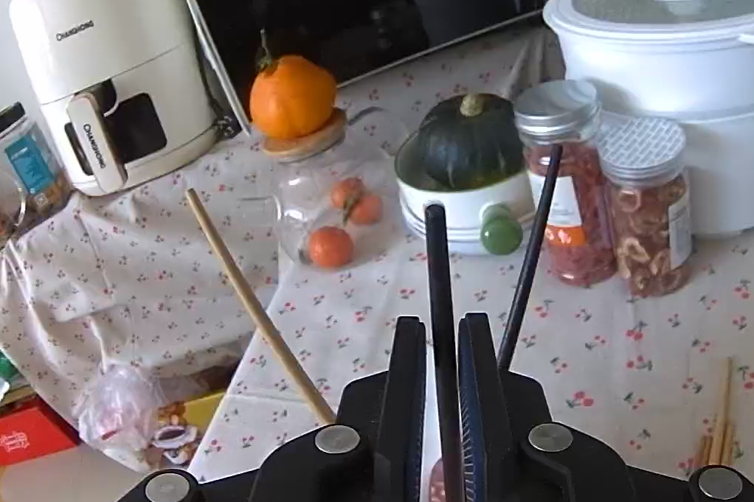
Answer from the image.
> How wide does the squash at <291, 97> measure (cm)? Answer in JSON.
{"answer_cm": 7.6}
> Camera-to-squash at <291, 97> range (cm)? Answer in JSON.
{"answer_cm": 45.7}
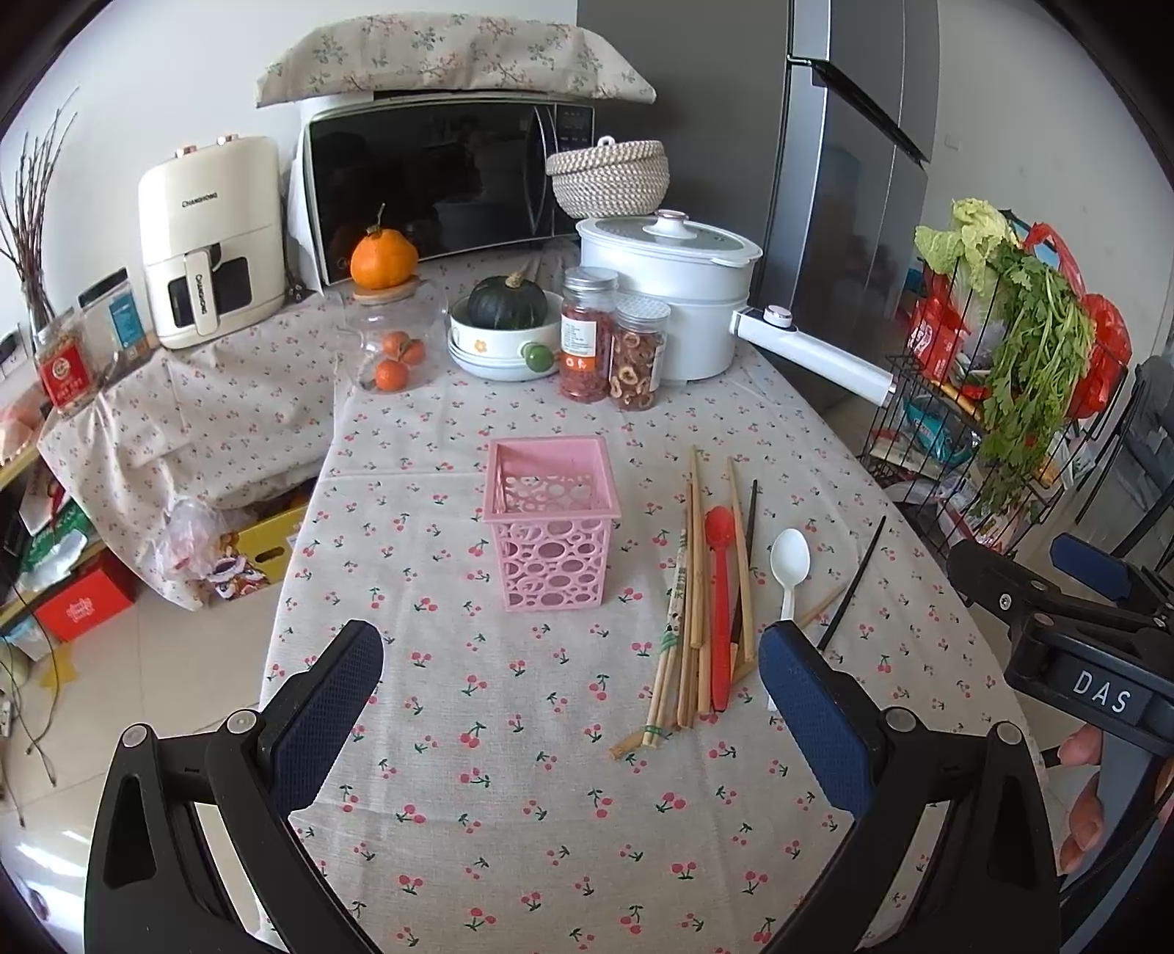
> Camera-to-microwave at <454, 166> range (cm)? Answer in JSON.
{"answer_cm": 50.3}
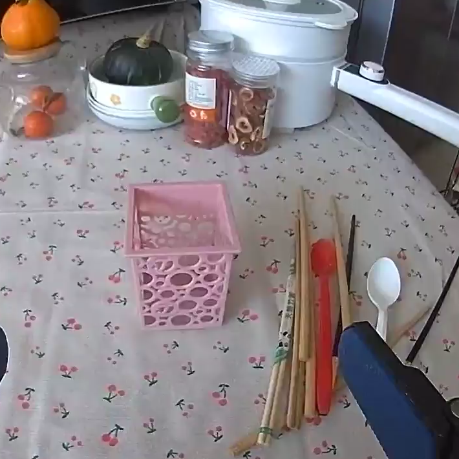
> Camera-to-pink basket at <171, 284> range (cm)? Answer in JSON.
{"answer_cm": 28.4}
